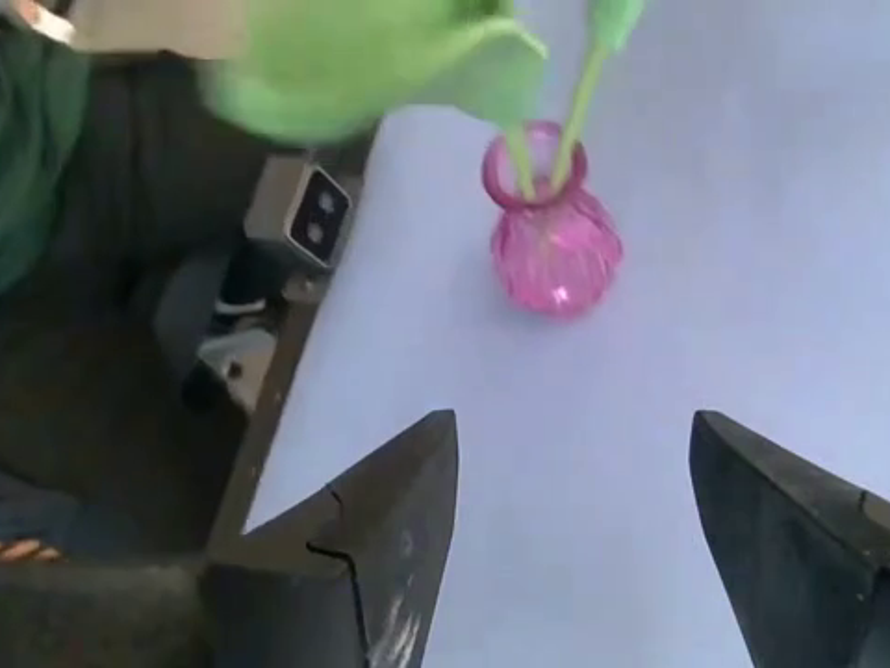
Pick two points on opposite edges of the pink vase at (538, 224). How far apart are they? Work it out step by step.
Physical size ~ 5.0 cm
Edges: (491, 244), (598, 201)
Apparent size = sqrt((598 - 491)**2 + (244 - 201)**2) = 115 px
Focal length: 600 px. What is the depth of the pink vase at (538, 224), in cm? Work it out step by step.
Depth = focal length * physical size / apparent size = 600 * 5.0 / 115 = 26.1 cm
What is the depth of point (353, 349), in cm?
32.9
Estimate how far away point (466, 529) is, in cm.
29.3
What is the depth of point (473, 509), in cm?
29.5
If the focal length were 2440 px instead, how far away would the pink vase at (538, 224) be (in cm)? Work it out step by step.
Depth = focal length * physical size / apparent size = 2440 * 5.0 / 115 = 106.1 cm
